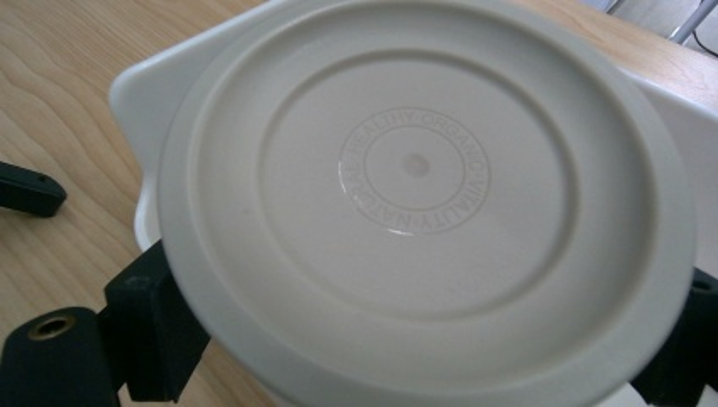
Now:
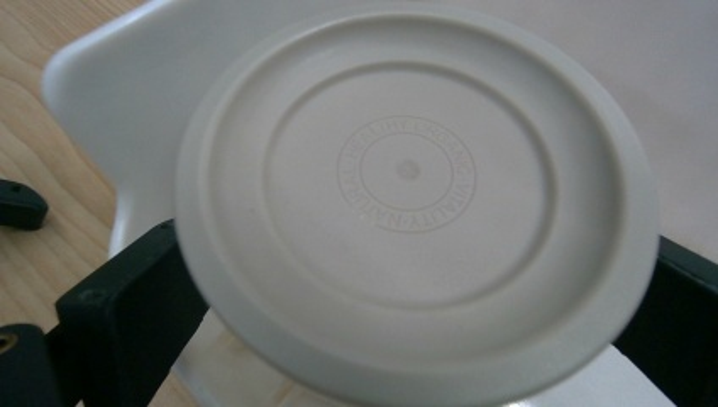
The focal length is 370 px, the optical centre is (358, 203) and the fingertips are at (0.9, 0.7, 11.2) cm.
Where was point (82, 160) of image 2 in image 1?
[92, 162]
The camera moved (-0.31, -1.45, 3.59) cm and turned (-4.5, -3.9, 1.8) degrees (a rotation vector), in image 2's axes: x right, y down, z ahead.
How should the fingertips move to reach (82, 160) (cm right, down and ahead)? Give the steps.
In image 1: (92, 162)
Lens distortion: small
Corrected for the turn = (92, 162) rotated by (4.5, 3.9, -1.8) degrees = (124, 143)
Parallax in x = 124 - 82 = 42 px
Pixels from centre = 124 - 358 = -234 px
Depth = (focal length × move right - pixels from centre × move ahead) / parallax = (370 × (-0.31) - (-234) × 3.59) / 42 = (-114.7 - (-840.06)) / 42 = 725.36 / 42 = 17.3 cm
Right of the camera ≈ -13.1 cm
Down from the camera ≈ -2.0 cm
From the fingertips = (right, down, depth) - fingertips = (-13.1, -2.0, 17.3) - (0.9, 0.7, 11.2) = (-14.0, -2.7, 6.1) cm
Between the fingers? no
